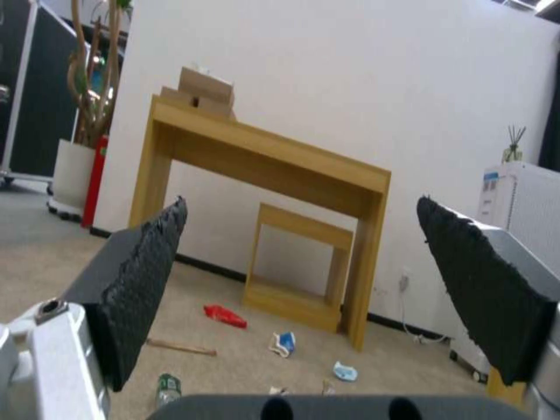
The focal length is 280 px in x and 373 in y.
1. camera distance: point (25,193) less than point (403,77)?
No
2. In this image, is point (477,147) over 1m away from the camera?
Yes
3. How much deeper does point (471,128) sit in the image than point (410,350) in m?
0.4m
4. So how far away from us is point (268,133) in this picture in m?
1.5m
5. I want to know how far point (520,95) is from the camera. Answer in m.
2.2m
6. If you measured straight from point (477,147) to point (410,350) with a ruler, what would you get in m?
1.3m
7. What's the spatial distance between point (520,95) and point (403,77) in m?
1.0m
